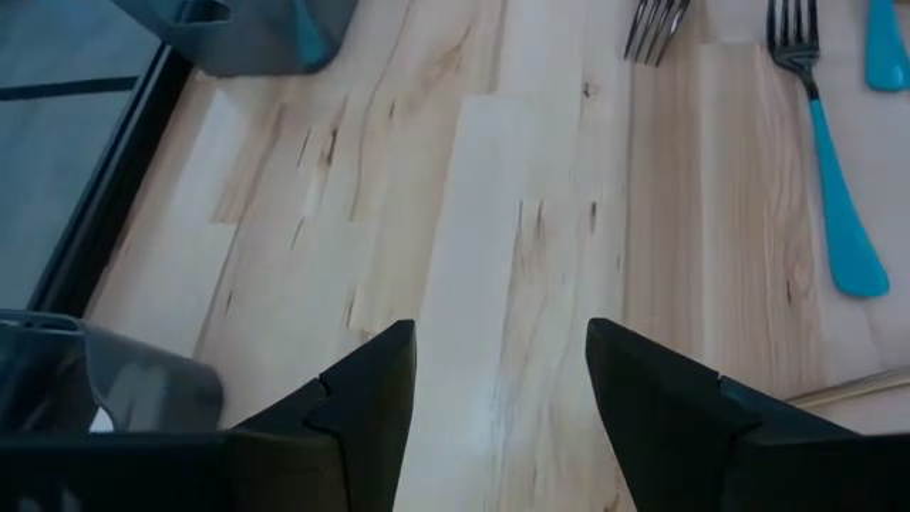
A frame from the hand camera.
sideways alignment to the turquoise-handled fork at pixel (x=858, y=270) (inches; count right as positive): +6.1
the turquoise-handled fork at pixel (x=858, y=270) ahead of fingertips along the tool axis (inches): 3.1
